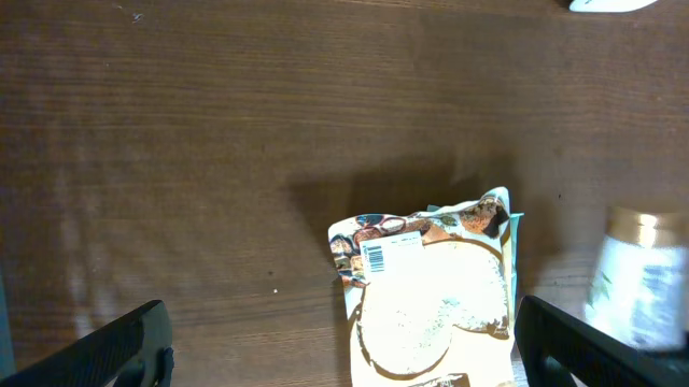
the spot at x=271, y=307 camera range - 30.4 centimeters
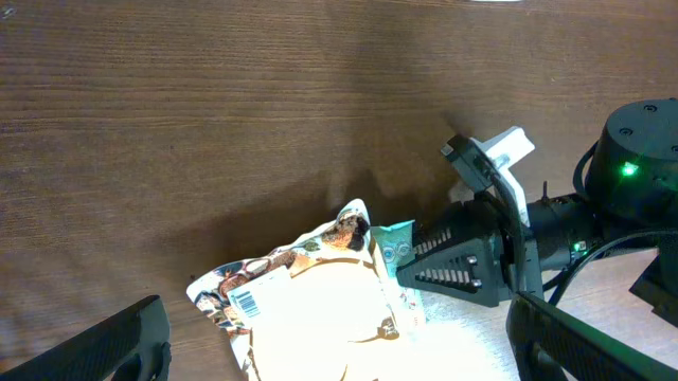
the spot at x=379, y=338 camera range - 31.3 centimeters
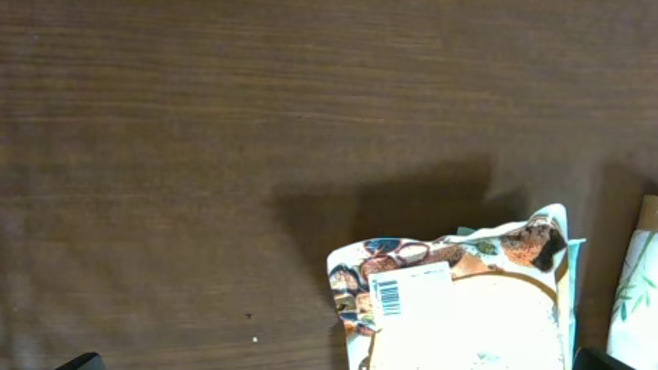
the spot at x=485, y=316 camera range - 28.1 centimeters
